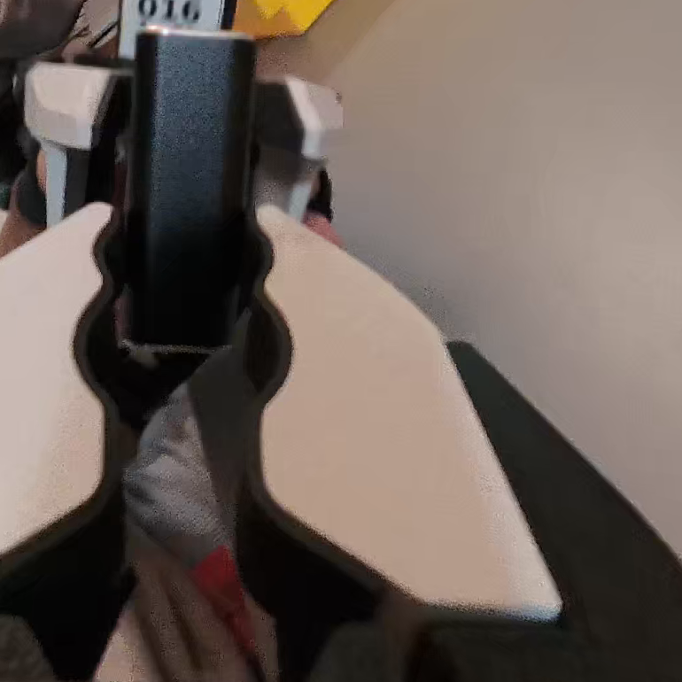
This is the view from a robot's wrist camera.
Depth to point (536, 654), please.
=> 7.0 cm
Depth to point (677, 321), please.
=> 21.4 cm
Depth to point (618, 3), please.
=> 30.6 cm
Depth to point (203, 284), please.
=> 12.6 cm
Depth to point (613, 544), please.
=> 8.1 cm
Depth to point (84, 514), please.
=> 7.0 cm
